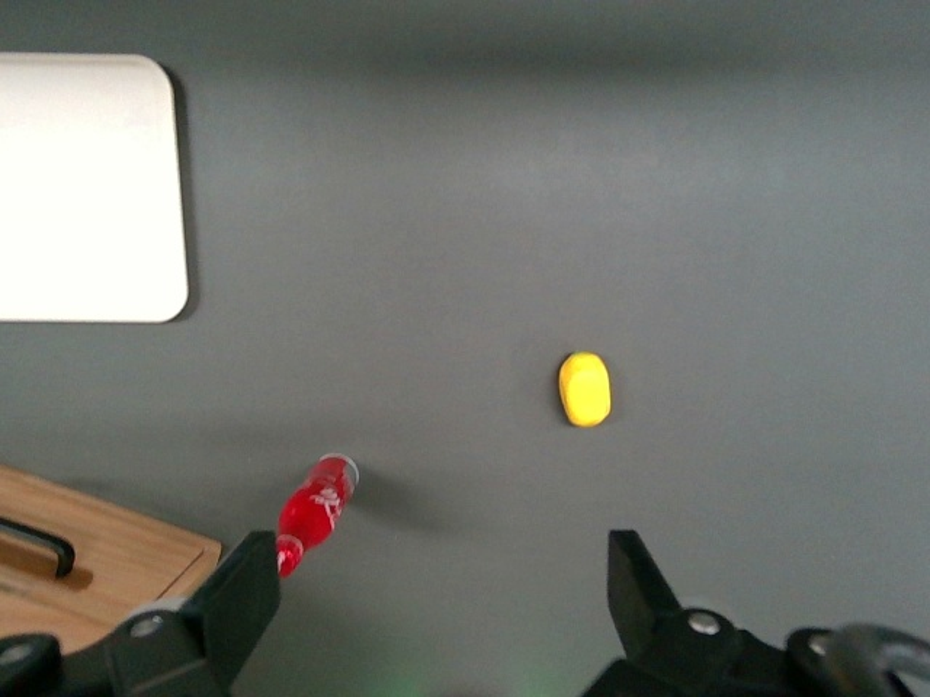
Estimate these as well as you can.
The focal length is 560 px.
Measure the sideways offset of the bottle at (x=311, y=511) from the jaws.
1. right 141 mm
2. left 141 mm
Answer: 2.
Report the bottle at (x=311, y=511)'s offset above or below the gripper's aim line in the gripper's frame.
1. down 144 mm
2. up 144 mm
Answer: 1.
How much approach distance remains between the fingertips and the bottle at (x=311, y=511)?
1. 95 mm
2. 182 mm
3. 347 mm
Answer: 3.
